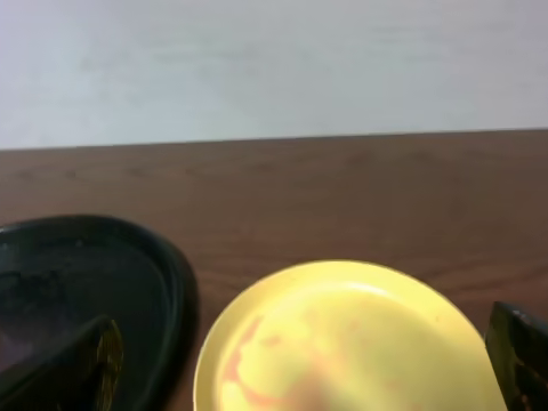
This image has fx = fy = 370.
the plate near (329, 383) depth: 0.241m.
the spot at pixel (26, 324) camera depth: 0.327m.
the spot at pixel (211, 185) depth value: 0.505m.
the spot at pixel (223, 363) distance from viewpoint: 0.258m.
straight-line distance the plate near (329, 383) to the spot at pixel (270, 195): 0.264m.
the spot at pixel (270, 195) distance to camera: 0.468m.
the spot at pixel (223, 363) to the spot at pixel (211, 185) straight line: 0.286m.
